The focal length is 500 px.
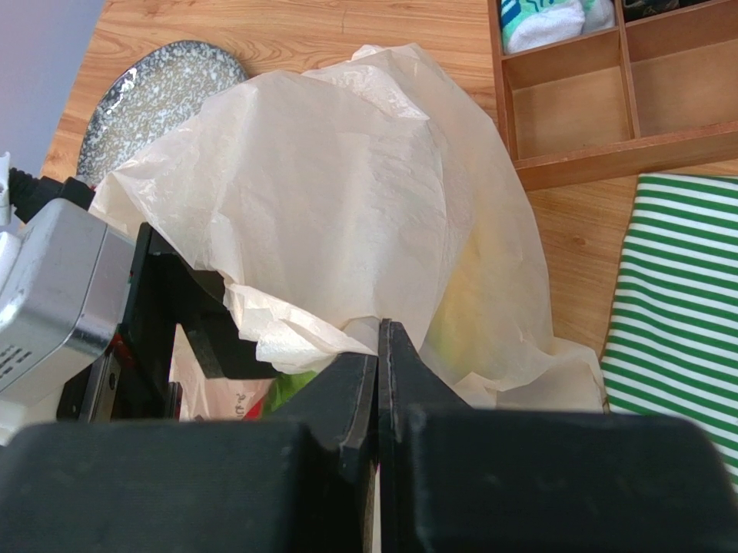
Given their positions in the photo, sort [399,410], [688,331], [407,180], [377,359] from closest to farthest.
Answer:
[399,410] → [377,359] → [407,180] → [688,331]

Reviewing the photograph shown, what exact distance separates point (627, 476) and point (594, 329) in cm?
35.0

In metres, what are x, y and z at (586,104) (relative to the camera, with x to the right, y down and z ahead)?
(0.168, -0.133, 0.377)

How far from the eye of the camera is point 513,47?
37.1 cm

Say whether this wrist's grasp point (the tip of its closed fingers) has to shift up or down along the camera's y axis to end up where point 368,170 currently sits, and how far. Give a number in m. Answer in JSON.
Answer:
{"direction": "up", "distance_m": 0.055}

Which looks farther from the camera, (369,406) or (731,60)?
(731,60)

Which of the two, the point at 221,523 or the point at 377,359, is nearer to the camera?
the point at 221,523

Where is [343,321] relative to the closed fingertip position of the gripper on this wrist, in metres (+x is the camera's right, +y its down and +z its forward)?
(-0.010, -0.003, 0.001)

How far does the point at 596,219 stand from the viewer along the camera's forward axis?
1.188ft

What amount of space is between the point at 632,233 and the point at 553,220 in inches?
2.18

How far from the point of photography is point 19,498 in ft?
0.103

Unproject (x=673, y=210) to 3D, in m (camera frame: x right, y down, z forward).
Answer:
(0.210, -0.045, 0.335)

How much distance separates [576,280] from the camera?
1.184 feet

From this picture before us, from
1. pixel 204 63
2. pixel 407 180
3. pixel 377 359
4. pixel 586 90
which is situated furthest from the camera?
pixel 204 63

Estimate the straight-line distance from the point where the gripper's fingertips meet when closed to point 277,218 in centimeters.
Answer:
5.2

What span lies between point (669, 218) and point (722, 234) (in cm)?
3.3

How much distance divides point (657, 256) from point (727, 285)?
0.147ft

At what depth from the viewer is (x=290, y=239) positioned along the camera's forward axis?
0.164 meters

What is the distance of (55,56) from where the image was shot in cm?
67.3

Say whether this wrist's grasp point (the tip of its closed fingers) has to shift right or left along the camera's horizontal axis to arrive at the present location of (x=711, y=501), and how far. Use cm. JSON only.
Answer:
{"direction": "right", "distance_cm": 1.9}

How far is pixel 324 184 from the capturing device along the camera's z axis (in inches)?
6.96

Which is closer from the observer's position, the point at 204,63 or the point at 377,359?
the point at 377,359

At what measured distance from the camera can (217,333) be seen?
0.758 feet

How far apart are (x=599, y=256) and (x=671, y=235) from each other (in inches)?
1.89

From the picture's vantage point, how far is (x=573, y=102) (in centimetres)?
38.1

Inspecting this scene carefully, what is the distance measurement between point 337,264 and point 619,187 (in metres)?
0.284

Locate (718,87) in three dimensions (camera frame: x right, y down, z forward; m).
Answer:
(0.245, -0.132, 0.339)
